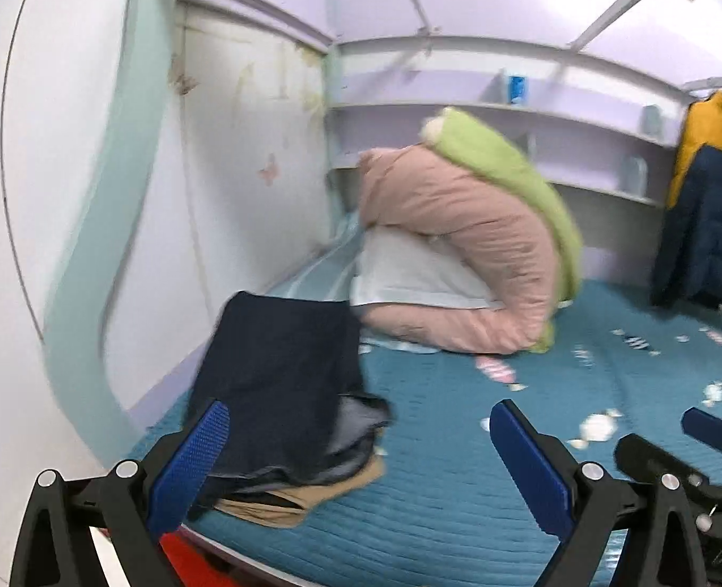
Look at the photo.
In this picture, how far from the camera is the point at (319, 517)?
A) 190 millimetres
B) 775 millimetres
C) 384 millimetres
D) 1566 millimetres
C
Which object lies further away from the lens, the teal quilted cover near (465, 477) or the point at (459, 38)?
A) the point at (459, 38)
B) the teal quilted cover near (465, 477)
A
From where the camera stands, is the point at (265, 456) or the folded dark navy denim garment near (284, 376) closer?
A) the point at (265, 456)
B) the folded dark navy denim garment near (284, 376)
A
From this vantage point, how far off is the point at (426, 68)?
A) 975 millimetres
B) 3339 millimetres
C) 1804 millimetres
A
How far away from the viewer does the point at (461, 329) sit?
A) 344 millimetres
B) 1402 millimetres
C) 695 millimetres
C
